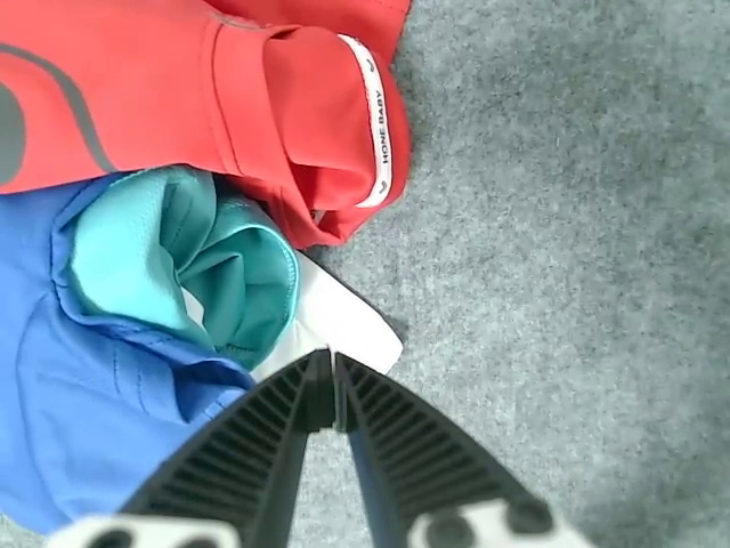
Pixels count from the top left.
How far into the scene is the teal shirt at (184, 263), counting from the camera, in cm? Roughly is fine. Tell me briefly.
The teal shirt at (184, 263) sits 19cm from the camera.
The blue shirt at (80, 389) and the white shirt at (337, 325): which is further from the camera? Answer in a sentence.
Of the blue shirt at (80, 389) and the white shirt at (337, 325), the more distant from the viewpoint is the white shirt.
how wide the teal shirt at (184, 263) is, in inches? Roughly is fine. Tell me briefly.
Edge to edge, the teal shirt at (184, 263) spans 3in.
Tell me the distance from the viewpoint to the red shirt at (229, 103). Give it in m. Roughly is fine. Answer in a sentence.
The estimated depth of the red shirt at (229, 103) from the camera is 0.16m.
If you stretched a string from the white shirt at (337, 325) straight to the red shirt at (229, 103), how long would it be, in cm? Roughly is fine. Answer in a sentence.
Measured point to point, the white shirt at (337, 325) and the red shirt at (229, 103) are 13cm apart.
